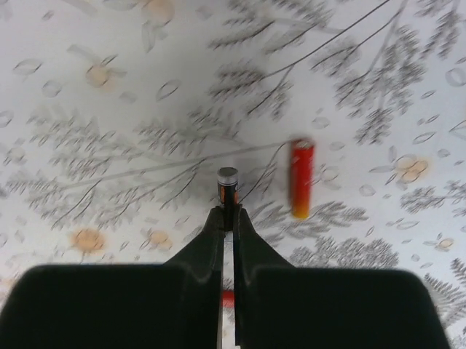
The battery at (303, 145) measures 10 mm across.
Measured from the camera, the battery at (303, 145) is 129 mm away.
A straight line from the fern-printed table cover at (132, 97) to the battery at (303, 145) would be 78 mm long.
